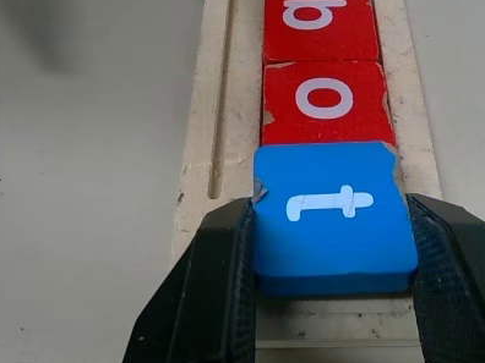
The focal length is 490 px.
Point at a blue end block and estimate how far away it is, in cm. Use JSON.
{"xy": [333, 224], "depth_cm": 9.0}
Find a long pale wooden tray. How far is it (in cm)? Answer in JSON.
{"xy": [222, 138], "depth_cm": 12.0}
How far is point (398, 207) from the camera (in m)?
0.092
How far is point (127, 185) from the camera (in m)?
0.119
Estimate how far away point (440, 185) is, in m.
0.118
